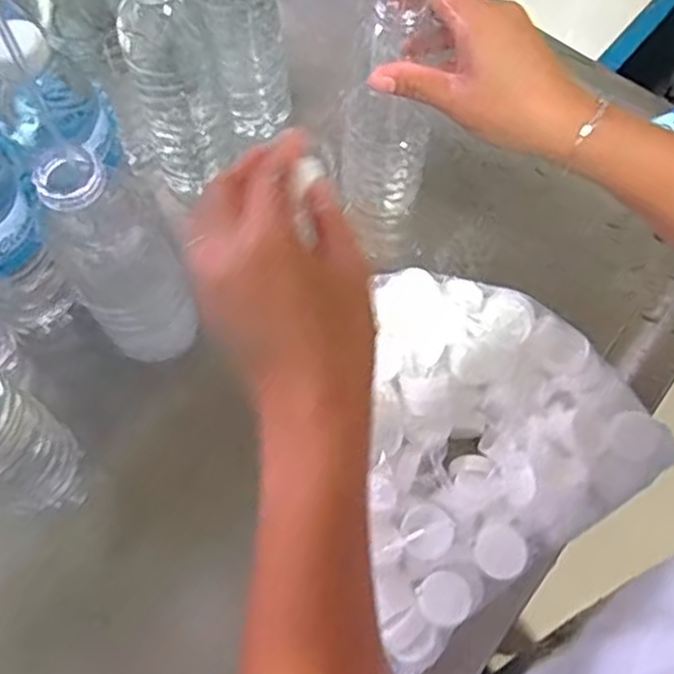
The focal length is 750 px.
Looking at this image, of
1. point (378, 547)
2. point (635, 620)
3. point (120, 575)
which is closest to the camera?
point (635, 620)

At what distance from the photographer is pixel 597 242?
0.577m

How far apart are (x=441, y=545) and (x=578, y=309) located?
0.714 feet

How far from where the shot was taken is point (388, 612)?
46.1 centimetres

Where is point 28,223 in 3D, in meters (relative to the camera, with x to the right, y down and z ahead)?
(-0.179, -0.066, 0.440)

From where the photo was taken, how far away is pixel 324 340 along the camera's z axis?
0.315m

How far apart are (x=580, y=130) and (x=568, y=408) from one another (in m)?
0.180

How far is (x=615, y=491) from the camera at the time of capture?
1.558ft

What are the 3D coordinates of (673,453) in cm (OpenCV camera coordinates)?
(21.6, 7.4, 48.2)

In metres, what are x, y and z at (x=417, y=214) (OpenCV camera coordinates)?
(0.064, -0.098, 0.595)

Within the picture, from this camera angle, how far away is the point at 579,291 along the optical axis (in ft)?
1.864

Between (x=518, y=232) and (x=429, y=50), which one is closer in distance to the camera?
(x=429, y=50)

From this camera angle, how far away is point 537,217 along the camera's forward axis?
584mm

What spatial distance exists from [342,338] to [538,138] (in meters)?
0.178

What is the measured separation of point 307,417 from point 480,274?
30.0cm

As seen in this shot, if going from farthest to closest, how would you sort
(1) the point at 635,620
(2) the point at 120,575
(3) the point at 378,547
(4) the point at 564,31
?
(4) the point at 564,31 > (2) the point at 120,575 > (3) the point at 378,547 > (1) the point at 635,620

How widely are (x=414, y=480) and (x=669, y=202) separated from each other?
222 mm

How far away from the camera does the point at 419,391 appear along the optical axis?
0.481m

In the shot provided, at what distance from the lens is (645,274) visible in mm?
564

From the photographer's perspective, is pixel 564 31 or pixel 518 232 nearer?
pixel 518 232

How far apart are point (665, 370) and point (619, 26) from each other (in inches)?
17.49

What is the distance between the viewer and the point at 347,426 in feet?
1.047

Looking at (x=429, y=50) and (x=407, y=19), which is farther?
(x=429, y=50)
